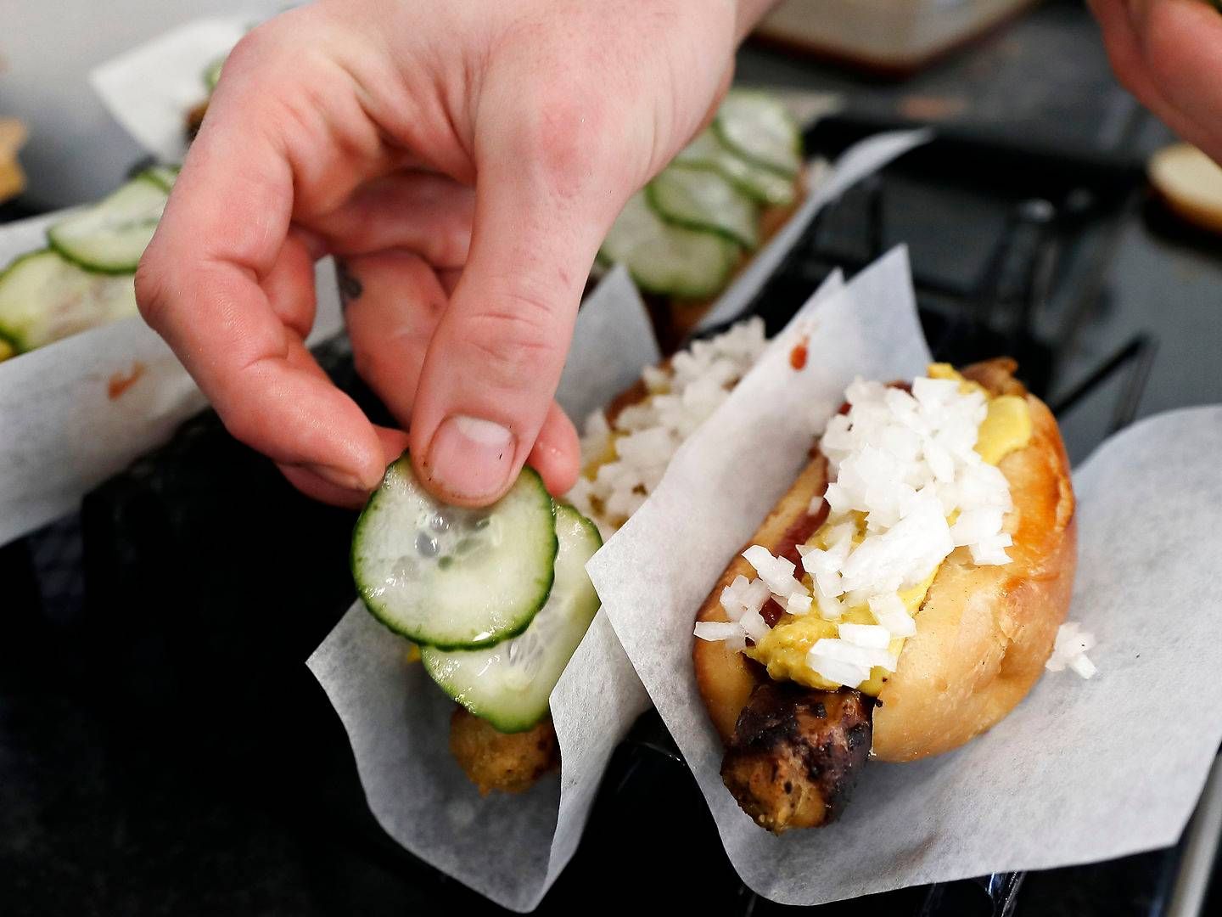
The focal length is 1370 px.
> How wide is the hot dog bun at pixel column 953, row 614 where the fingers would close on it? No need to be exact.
Best guess: 6 centimetres.
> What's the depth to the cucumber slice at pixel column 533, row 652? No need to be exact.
I'd say 25 centimetres.
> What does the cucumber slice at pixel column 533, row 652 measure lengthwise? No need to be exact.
About 4 centimetres, I think.
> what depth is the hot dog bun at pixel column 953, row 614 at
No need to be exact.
The hot dog bun at pixel column 953, row 614 sits about 25 centimetres away.
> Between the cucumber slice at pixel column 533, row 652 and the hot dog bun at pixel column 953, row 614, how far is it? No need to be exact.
The distance is about 8 centimetres.
